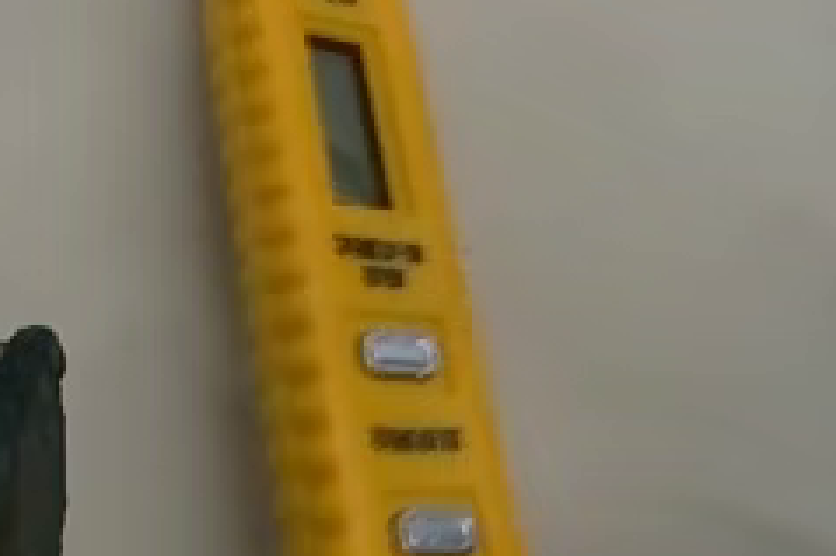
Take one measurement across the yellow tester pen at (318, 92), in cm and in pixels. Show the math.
Physical size ≈ 1.8 cm
Edge pixels: (212, 108), (419, 77)
Size in pixels = sqrt((419 - 212)^2 + (108 - 77)^2) = 209 px
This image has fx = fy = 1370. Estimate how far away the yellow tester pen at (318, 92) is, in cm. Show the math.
Depth = focal length * physical size / size in pixels = 1370 * 1.8 / 209 = 11.8 cm
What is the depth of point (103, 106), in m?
0.114
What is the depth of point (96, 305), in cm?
10.9
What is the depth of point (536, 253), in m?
0.118
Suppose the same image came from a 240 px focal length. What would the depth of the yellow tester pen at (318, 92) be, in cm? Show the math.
Depth = focal length * physical size / size in pixels = 240 * 1.8 / 209 = 2.1 cm
